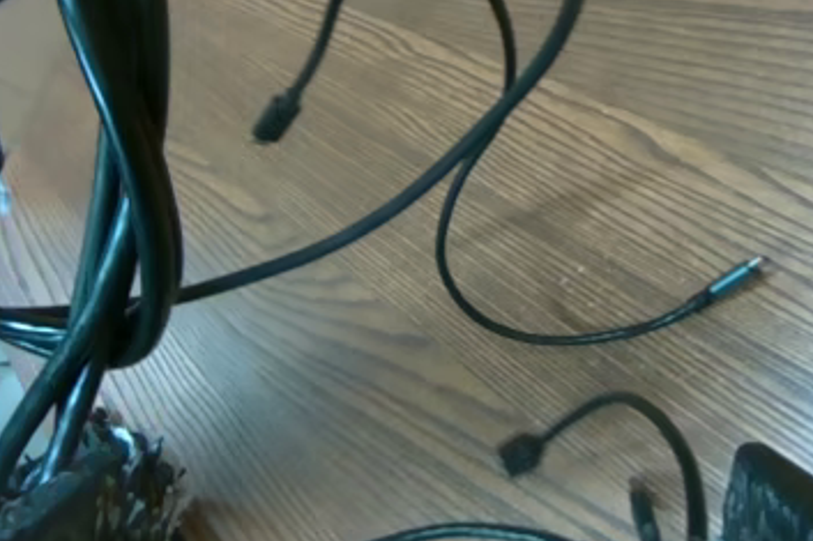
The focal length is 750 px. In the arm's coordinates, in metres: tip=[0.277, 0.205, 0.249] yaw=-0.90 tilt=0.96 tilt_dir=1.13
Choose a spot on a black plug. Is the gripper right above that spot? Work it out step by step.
Black plug: pixel (521, 450)
Where the gripper would land: (806, 503)
Offset right in the image ≈ -0.128 m
Offset up in the image ≈ 0.026 m
Image right, in the arm's axes = (cos(yaw), sin(yaw)) = (cos(-0.90), sin(-0.90)) = (0.622, -0.783)
Image up, in the arm's axes = (-sin(yaw), cos(yaw)) = (0.783, 0.622)
Move = offset right × image right + offset up × image up = -0.128 × (0.622, -0.783) + 0.026 × (0.783, 0.622) = (-0.059, 0.116) m
New position = tip + move = (0.277, 0.205) + (-0.059, 0.116) = (0.218, 0.321) m
Distance to move = √((-0.059)² + 0.116²) = 0.130 m
Lined up (within 0.02 m)? 0.130 ≥ 0.02, so no
